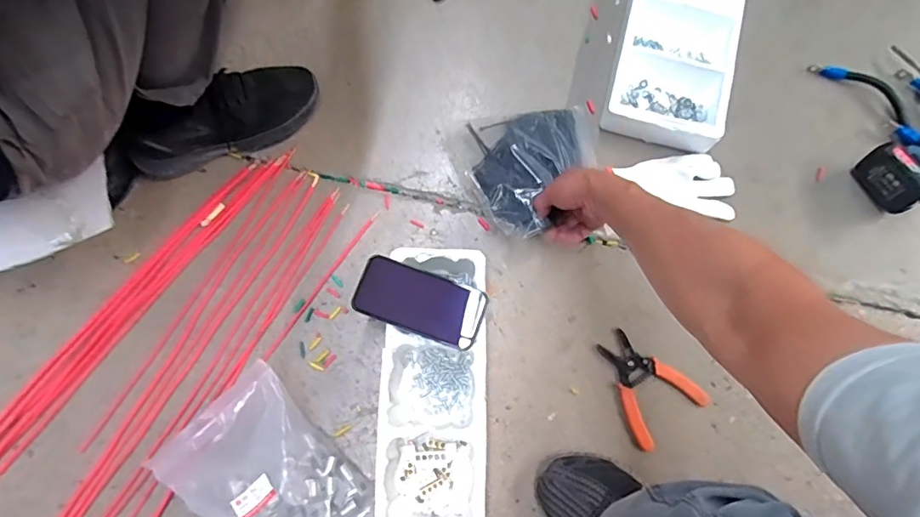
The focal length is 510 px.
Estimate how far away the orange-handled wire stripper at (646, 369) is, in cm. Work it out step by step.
Opposite edges: (595, 346), (709, 404)
True size across the view: about 17.3 cm
Size in pixels = sqrt((709 - 595)^2 + (404 - 346)^2) = 128 px
Distance = focal length * true size / size in pixels = 510 * 17.3 / 128 = 68.9 cm
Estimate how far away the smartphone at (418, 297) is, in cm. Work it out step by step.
Opposite edges: (359, 279), (481, 324)
True size across the view: about 16.1 cm
Size in pixels = sqrt((481 - 359)^2 + (324 - 279)^2) = 130 px
Distance = focal length * true size / size in pixels = 510 * 16.1 / 130 = 63.2 cm
